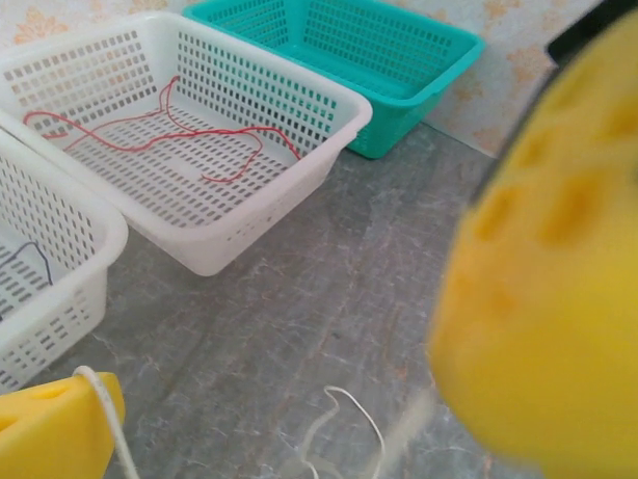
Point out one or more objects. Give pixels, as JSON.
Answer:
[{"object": "white strand", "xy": [113, 423]}, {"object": "red cable", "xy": [162, 136]}]

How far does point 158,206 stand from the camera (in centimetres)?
43.2

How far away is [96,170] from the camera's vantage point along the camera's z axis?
459 mm

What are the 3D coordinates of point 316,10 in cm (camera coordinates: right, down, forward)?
(-0.4, -38.1, 67.9)

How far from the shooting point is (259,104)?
0.499m

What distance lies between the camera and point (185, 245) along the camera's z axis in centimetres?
28.3

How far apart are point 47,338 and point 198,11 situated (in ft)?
1.549

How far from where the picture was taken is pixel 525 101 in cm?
57.5

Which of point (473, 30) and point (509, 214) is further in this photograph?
point (473, 30)

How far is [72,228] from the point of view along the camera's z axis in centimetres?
31.9

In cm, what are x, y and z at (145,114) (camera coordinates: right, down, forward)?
(-23.0, -16.6, 54.1)

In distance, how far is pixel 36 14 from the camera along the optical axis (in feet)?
1.514

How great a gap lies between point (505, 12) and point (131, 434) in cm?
63.0

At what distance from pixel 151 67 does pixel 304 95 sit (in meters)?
0.235

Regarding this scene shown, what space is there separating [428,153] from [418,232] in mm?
154

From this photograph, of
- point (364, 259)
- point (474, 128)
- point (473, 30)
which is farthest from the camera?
point (474, 128)

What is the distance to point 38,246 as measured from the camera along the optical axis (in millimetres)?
365

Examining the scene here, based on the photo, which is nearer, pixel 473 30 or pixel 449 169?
pixel 449 169
